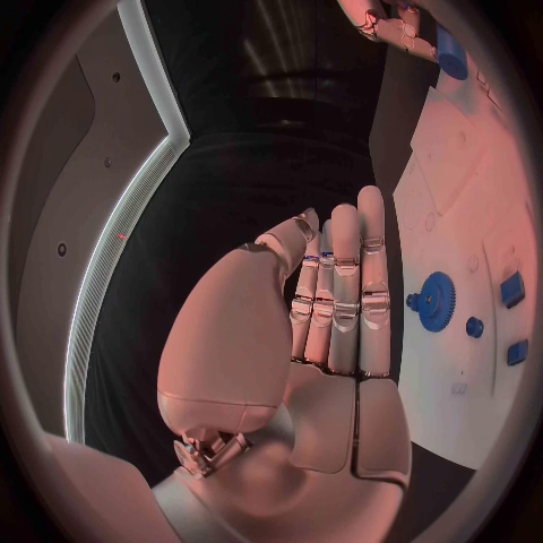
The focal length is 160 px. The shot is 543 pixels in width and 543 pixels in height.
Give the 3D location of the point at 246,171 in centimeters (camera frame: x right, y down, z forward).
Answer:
(-18.6, -54.2, 93.9)

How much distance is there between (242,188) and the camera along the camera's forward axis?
2.922ft

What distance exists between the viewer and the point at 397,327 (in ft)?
0.76

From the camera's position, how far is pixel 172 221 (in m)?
0.92

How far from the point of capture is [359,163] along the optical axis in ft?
2.73

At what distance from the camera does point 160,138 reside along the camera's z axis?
104.8 centimetres

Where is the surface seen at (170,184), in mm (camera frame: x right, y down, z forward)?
(-907, -614, 1089)

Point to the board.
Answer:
[453, 170]

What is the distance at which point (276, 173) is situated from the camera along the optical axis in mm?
886

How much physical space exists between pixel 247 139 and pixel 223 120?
0.34m

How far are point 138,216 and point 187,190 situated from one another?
0.56 meters

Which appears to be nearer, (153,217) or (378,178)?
(378,178)

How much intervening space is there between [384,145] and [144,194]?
169.9cm

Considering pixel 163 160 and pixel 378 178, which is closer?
pixel 378 178

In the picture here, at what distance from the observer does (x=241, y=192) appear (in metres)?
0.88

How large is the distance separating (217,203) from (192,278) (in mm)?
406

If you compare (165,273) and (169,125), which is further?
(169,125)

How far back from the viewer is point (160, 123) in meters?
1.00
